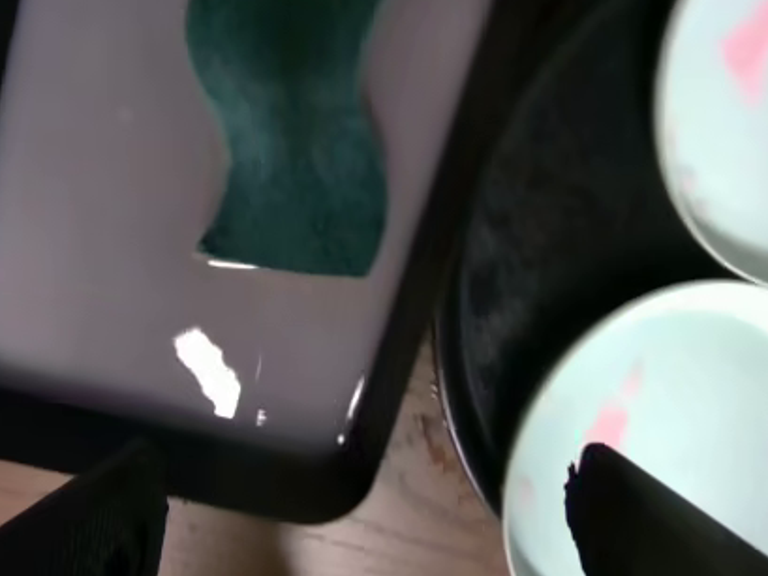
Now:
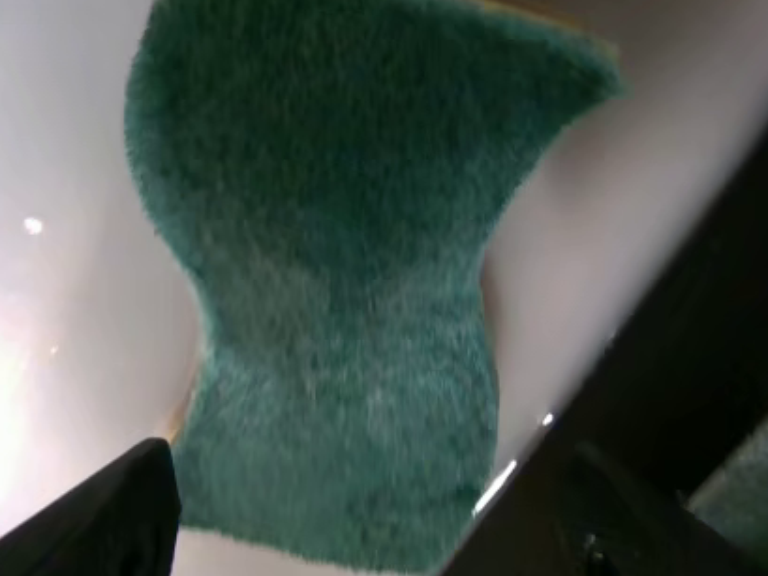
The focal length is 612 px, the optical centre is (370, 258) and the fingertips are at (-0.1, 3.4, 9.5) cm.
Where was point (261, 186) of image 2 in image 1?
[247, 43]
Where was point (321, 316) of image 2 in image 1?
[284, 106]
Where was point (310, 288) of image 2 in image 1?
[277, 91]
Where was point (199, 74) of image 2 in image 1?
out of view
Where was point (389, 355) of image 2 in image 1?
[320, 129]
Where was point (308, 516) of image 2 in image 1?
[293, 238]
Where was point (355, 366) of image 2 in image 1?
[304, 133]
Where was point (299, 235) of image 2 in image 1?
[268, 64]
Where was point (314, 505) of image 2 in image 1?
[295, 229]
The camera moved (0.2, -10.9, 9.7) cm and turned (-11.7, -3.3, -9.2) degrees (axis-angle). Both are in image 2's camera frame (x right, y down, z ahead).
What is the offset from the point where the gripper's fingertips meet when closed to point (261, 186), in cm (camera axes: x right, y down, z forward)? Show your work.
Match in image 1: (247, 43)
Lens distortion: small
Without the rotation = (247, 43) rotated by (11.7, 3.3, 9.2) degrees = (322, -124)
Parallax in y = -124 - 186 = -310 px
Pixels from centre = -124 - 258 = -382 px
Depth = (focal length * move down - pixels from centre * move ahead) / parallax = (612 * (-10.9) - (-382) * 9.7) / (-310) = (-6670.8 - (-3705.4)) / (-310) = -2965.4 / (-310) = 9.6 cm
Right of the camera = (x - centre x) * depth / focal length = (261 - 370) * 9.6 / 612 = -1.7 cm
Down from the camera = (y - centre y) * depth / focal length = (186 - 258) * 9.6 / 612 = -1.1 cm
Offset = (right, down, depth) - fingertips = (-1.7, -1.1, 9.6) - (-0.1, 3.4, 9.5) = (-1.6, -4.5, 0.1) cm
Would the fingertips close on that exact spot? no
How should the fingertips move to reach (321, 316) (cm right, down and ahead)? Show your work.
Match in image 1: (284, 106)
Lens distortion: small
Without the rotation = (284, 106) rotated by (11.7, 3.3, 9.2) degrees = (352, -44)
Parallax in y = -44 - 316 = -360 px
Pixels from centre = -44 - 258 = -302 px
Depth = (focal length * move down - pixels from centre * move ahead) / parallax = (612 * (-10.9) - (-302) * 9.7) / (-360) = (-6670.8 - (-2929.4)) / (-360) = -3741.4 / (-360) = 10.4 cm
Right of the camera = (x - centre x) * depth / focal length = (321 - 370) * 10.4 / 612 = -0.8 cm
Down from the camera = (y - centre y) * depth / focal length = (316 - 258) * 10.4 / 612 = 1.0 cm
Offset = (right, down, depth) - fingertips = (-0.8, 1.0, 10.4) - (-0.1, 3.4, 9.5) = (-0.7, -2.4, 0.9) cm
Would the fingertips close on that exact spot? no
